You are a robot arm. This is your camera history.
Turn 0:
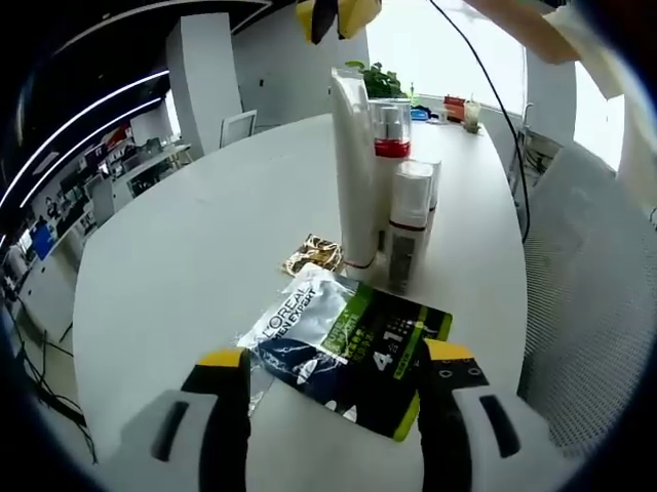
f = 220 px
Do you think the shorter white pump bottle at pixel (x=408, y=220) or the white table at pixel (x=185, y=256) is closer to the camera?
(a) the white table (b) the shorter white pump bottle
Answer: b
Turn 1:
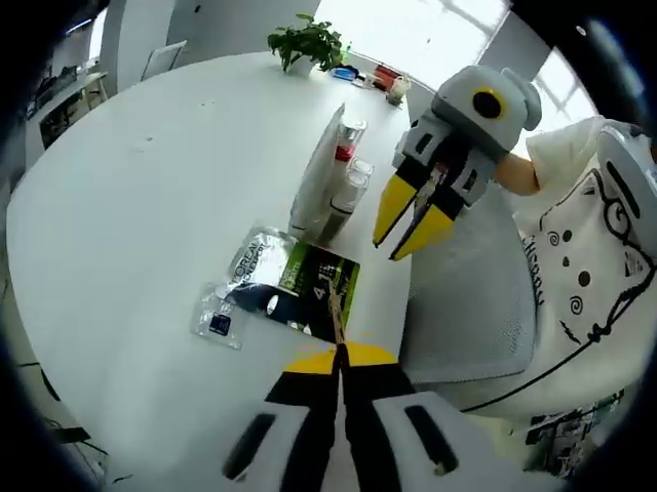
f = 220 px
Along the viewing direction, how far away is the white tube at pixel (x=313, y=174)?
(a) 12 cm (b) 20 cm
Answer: b
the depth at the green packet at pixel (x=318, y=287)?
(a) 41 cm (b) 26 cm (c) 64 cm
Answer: b
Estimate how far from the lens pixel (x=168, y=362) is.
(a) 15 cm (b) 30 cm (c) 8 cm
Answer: a
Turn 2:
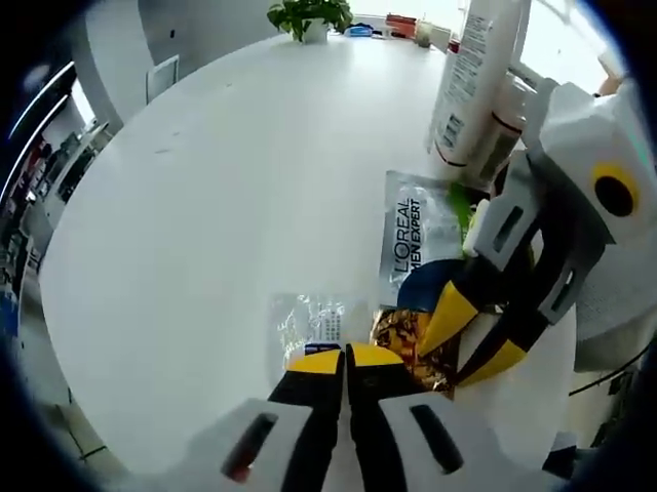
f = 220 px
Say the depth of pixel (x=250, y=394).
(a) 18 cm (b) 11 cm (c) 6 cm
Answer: b
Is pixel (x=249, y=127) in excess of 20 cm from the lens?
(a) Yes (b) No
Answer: a
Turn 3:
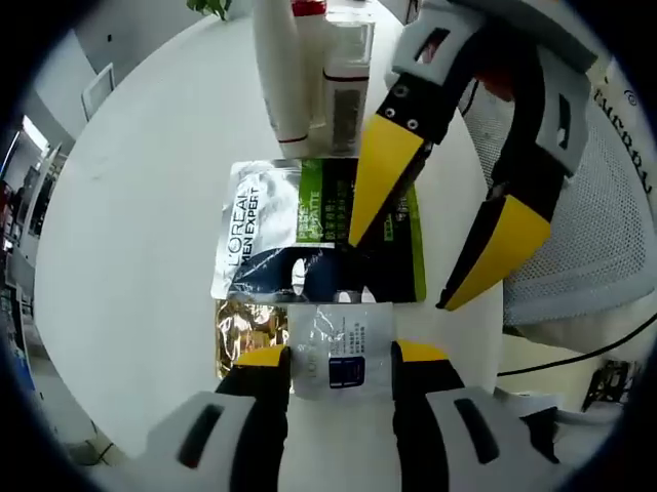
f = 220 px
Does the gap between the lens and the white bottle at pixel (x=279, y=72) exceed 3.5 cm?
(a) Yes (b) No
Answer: a
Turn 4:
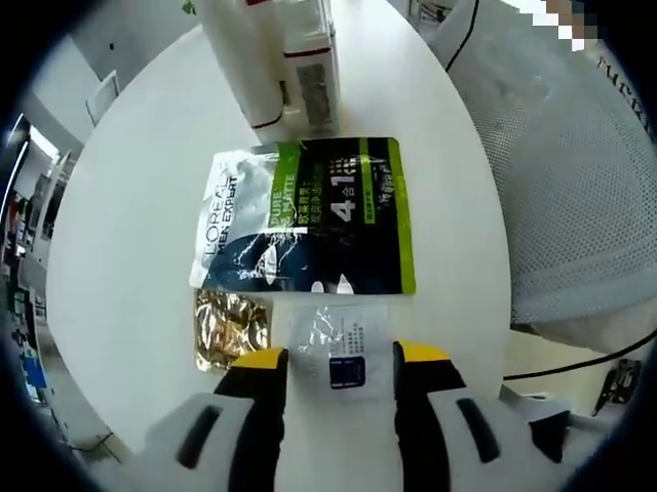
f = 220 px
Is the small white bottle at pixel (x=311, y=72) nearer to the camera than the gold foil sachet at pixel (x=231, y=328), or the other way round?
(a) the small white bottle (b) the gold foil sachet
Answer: a
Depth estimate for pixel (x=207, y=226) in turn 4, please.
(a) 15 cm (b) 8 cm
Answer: a
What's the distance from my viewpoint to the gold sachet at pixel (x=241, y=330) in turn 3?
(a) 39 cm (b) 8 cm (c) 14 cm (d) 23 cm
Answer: c
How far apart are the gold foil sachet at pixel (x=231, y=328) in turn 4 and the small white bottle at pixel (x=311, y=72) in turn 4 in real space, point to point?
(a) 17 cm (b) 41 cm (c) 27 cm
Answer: a
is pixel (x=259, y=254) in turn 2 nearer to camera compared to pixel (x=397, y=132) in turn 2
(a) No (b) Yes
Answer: b
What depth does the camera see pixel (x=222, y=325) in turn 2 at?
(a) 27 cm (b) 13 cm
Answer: b
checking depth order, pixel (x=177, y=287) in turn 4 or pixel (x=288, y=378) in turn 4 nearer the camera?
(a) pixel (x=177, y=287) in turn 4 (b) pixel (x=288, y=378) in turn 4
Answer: b
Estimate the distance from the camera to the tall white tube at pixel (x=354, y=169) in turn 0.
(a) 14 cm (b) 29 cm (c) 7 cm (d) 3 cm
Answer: a
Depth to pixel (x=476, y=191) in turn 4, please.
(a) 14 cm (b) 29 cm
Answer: a
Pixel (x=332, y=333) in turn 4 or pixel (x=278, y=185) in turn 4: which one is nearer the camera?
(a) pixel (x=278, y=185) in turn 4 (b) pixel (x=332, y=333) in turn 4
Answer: b
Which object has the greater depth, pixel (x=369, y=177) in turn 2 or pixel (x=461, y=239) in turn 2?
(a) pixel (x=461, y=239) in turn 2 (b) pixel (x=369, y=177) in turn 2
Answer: b
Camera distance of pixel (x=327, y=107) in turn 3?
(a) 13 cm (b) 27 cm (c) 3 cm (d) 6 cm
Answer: a
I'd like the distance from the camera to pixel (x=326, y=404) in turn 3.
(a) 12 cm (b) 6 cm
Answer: a
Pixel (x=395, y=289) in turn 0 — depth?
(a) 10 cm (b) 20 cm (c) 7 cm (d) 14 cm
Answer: b
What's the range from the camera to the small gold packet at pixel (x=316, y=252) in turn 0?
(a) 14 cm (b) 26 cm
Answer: b
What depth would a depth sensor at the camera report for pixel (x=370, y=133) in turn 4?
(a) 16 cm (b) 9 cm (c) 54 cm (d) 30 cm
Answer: a
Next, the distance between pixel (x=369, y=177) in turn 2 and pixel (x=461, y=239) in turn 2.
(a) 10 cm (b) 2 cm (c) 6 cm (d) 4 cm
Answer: a
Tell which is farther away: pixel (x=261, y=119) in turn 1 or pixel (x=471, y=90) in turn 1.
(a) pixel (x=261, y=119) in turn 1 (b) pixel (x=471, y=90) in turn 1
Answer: a
